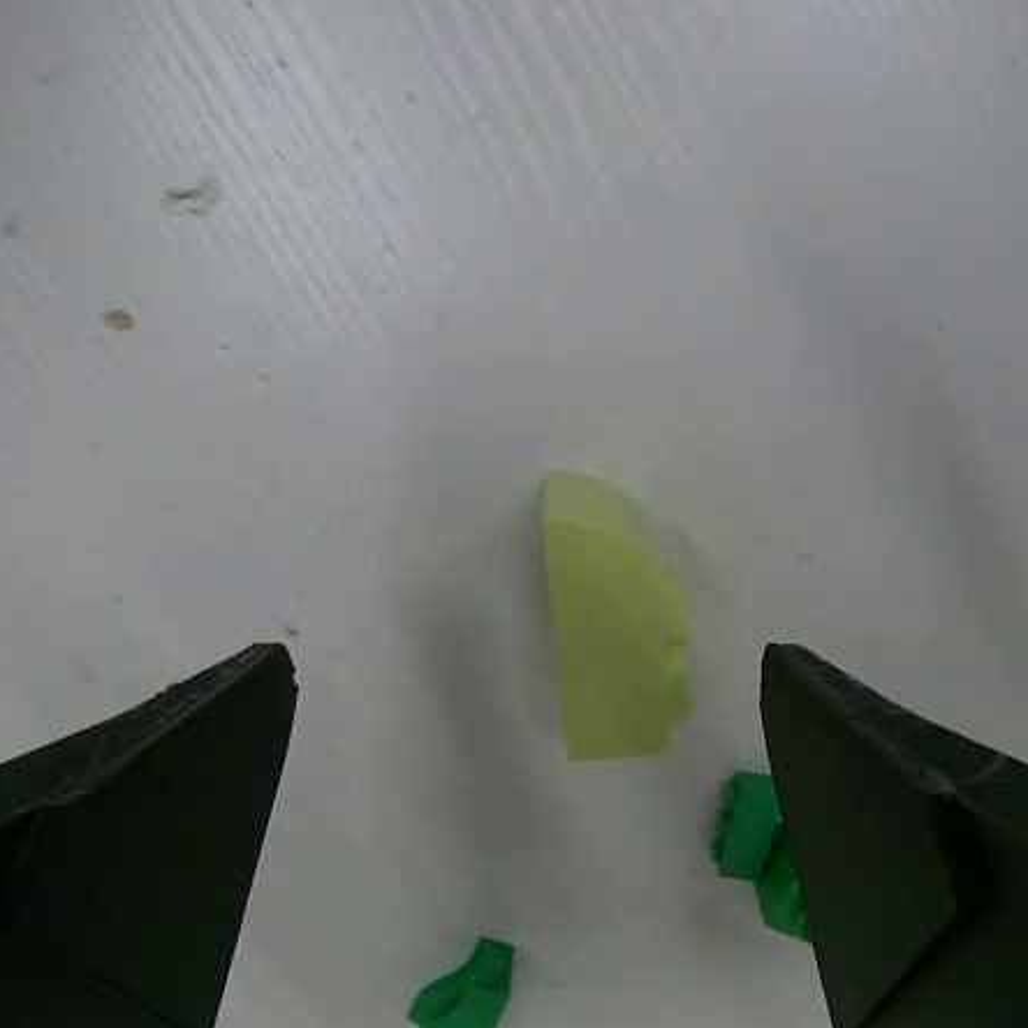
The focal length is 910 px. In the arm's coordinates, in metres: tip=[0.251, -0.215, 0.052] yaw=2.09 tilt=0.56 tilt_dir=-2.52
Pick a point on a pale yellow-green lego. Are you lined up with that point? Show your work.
Pale yellow-green lego: pixel (619, 600)
Spot straight below the gripper: (539, 581)
Offset right in the image ≈ 0.016 m
Offset up in the image ≈ 0.008 m (measured in the arm's xy plane; from this camera angle, the point appears below the landing spot)
Image right, in the arm's axes = (cos(yaw), sin(yaw)) = (cos(2.09), sin(2.09)) = (-0.496, 0.868)
Image up, in the arm's axes = (-sin(yaw), cos(yaw)) = (-0.868, -0.496)
Move = offset right * image right + offset up * image up = 0.016 * (-0.496, 0.868) + 0.008 * (-0.868, -0.496) = (-0.015, 0.010) m
Target = tip + move = (0.251, -0.215) + (-0.015, 0.010) = (0.236, -0.205) m
Distance to move = sqrt((-0.015)^2 + 0.010^2) = 0.018 m
Lined up (within 0.02 m)? 0.018 < 0.02, so yes
